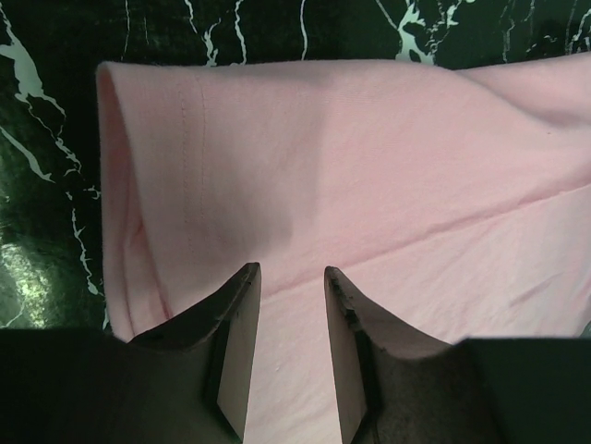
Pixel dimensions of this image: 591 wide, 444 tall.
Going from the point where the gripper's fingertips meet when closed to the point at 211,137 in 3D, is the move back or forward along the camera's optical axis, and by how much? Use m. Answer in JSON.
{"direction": "back", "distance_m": 0.028}

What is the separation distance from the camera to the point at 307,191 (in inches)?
6.29

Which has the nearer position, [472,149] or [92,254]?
[92,254]

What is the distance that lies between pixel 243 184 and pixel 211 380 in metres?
0.082

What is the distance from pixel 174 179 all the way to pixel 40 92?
0.149ft

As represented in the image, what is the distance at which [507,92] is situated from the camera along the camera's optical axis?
211 millimetres

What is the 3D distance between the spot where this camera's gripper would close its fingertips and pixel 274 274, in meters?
0.029

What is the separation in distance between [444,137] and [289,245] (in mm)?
102

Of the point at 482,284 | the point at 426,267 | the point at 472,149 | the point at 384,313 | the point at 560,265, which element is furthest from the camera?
the point at 560,265

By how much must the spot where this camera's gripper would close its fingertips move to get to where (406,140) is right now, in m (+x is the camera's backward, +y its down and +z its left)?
(-0.029, -0.061, -0.056)

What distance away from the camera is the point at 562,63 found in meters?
0.231

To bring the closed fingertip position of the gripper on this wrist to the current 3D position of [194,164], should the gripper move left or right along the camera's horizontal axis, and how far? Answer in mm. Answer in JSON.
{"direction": "left", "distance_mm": 33}

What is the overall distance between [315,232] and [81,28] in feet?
0.397

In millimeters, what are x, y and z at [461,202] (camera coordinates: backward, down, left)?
(-234, -15, -107)

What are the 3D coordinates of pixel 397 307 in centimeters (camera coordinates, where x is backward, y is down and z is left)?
(-24.6, 5.6, -6.9)

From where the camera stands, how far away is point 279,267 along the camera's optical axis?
0.578 feet

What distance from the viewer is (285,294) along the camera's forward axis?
0.187 metres

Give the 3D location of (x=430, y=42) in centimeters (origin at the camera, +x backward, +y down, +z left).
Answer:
(-17.5, -9.0, -6.6)

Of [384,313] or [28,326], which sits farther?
[28,326]

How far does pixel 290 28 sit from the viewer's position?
0.137m

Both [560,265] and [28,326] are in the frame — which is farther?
[560,265]

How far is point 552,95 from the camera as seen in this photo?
0.784ft

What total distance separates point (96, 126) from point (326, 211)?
4.07 inches

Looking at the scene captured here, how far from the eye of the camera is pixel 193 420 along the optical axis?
6.4 cm

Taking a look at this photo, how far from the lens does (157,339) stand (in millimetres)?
70

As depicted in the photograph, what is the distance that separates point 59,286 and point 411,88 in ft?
0.532

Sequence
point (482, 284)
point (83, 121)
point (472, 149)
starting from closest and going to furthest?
point (83, 121) < point (472, 149) < point (482, 284)
